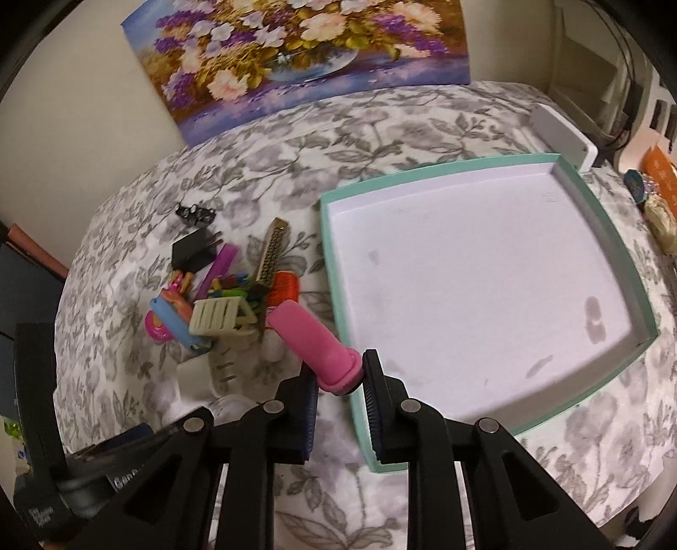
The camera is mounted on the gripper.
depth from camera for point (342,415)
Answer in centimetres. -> 17.8
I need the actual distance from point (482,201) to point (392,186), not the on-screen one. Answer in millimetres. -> 92
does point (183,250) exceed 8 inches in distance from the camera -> yes
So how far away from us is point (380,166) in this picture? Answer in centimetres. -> 26.5
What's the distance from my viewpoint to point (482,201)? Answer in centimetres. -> 21.6
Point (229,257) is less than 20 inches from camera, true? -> yes
